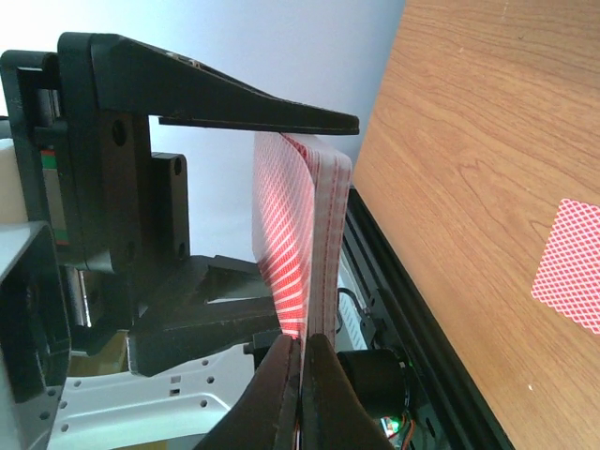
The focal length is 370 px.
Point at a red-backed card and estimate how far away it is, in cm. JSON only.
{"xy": [567, 278], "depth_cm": 20.6}
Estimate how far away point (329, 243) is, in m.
0.09
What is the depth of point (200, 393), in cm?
29.3
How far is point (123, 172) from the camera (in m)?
0.12
